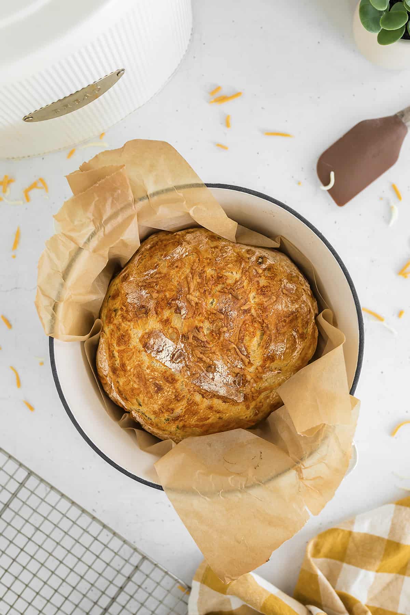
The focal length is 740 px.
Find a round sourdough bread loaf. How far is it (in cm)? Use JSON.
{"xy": [203, 333], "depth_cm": 61.4}
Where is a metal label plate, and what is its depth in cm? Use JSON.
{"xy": [76, 99], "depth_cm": 58.3}
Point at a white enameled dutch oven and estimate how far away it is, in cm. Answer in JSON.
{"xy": [256, 221], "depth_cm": 61.5}
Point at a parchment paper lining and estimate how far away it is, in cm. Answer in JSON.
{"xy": [217, 466], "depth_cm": 60.4}
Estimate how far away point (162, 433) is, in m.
0.639
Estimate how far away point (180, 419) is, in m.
0.628
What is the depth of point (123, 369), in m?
0.622
